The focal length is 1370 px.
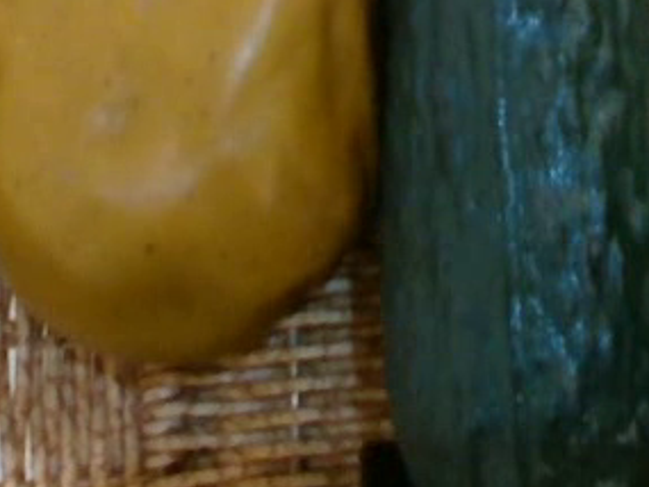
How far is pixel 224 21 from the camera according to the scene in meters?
0.169

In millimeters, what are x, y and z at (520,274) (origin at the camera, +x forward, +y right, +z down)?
(154, 22, 3)

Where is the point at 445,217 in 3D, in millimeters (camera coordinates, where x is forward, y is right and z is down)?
(160, 14, -3)

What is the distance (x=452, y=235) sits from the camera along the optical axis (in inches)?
6.27

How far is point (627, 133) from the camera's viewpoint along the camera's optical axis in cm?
15.7

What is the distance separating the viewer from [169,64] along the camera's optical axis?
16.9 centimetres

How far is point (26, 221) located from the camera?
0.174 meters

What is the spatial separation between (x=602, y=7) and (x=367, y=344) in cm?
7.6

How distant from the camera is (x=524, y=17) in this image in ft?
0.513

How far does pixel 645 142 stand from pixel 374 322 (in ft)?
0.221

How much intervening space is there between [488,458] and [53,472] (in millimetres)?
86

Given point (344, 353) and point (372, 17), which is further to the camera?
point (344, 353)

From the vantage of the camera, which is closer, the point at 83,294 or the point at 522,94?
the point at 522,94

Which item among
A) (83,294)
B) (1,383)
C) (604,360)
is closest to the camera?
(604,360)

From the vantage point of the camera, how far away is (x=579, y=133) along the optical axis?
15.5cm

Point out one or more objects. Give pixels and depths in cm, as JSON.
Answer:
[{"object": "potato", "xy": [160, 53], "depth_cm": 17.0}, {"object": "cucumber", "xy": [520, 187], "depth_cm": 15.5}]

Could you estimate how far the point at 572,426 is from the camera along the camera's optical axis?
0.152m
